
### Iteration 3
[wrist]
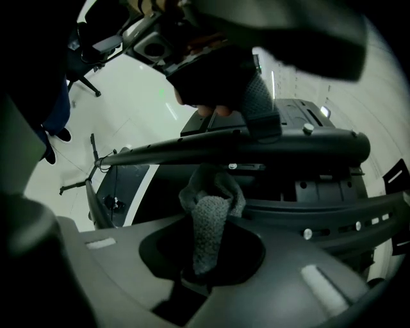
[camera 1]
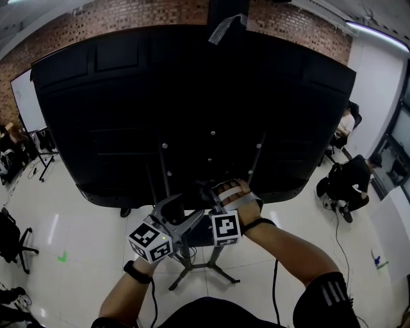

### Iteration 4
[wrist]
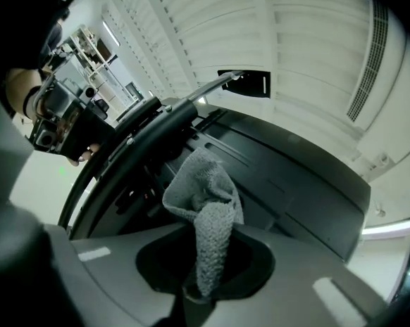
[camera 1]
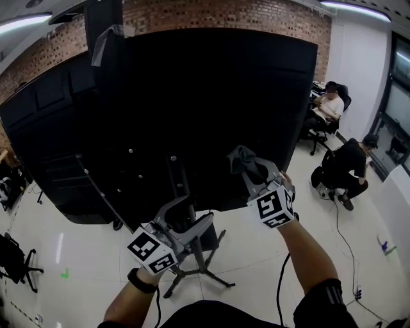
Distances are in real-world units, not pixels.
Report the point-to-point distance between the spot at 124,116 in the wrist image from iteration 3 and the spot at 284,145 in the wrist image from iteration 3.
1493mm
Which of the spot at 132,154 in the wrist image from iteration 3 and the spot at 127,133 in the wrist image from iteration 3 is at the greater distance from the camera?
the spot at 127,133 in the wrist image from iteration 3
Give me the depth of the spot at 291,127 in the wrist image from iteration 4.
1302mm
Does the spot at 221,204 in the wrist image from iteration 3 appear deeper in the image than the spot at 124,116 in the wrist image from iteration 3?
nope
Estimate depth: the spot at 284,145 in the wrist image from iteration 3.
92mm
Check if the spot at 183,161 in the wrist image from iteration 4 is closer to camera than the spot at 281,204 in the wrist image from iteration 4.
nope
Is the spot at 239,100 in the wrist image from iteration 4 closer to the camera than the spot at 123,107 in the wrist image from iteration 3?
nope
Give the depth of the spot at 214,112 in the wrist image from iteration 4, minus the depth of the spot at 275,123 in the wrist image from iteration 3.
251mm
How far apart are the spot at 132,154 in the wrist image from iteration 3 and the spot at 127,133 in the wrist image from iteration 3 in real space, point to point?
1166mm
